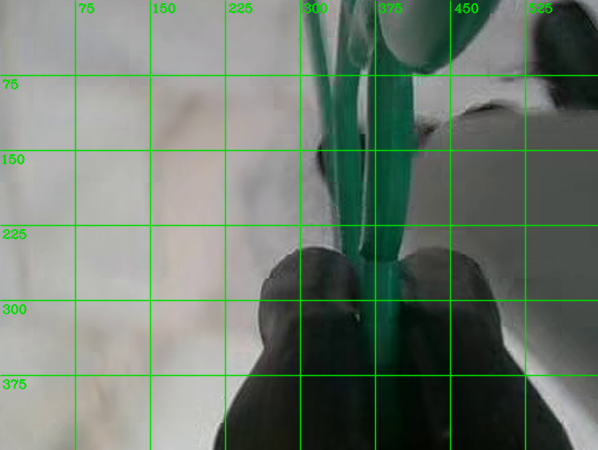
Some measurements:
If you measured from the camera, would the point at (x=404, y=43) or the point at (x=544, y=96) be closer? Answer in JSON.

{"answer": "point at (x=404, y=43)"}

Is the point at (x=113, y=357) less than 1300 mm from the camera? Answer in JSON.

{"answer": true}

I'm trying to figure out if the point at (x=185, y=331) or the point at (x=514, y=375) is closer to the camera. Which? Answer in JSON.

{"answer": "point at (x=514, y=375)"}

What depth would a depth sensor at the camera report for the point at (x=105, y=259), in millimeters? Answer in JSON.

{"answer_mm": 625}

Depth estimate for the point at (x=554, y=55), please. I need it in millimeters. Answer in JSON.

{"answer_mm": 575}

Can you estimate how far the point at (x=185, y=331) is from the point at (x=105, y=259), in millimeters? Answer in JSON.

{"answer_mm": 111}

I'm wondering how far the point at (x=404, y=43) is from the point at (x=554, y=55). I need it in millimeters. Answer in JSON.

{"answer_mm": 571}

